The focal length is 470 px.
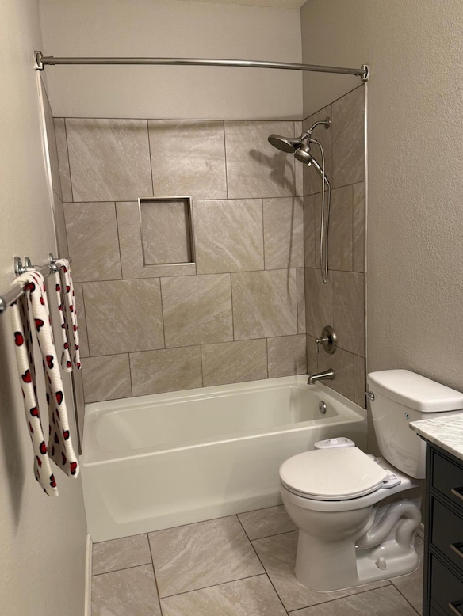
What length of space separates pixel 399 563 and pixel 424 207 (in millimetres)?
1527

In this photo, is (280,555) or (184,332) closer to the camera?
(280,555)

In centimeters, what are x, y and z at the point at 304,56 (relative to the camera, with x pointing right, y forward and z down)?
(46, 300, -159)

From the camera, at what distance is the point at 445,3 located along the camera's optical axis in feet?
5.84

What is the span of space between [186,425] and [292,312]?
1.04m

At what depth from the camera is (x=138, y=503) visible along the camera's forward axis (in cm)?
229

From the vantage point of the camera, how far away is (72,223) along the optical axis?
2741 millimetres

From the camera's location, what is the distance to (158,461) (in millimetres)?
2276

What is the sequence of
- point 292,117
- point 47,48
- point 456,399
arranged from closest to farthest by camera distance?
point 456,399, point 47,48, point 292,117

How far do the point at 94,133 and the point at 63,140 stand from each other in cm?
18

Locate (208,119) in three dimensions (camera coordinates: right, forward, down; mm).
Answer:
(-139, 2882, -1157)

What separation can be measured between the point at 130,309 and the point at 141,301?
0.28ft

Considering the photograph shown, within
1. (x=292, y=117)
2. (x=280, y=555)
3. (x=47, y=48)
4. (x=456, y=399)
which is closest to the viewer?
(x=456, y=399)

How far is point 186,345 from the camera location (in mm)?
3014

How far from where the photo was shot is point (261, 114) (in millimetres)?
2975

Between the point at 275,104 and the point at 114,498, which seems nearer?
the point at 114,498

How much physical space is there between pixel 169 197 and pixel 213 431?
59.4 inches

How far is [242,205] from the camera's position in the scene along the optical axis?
2999 millimetres

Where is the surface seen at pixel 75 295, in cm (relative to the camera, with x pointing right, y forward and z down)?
(-94, 279, -7)

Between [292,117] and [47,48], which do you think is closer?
[47,48]

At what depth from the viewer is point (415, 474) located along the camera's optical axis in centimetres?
189

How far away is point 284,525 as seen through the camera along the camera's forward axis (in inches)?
92.0

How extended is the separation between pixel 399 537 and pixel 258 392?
1.29 meters
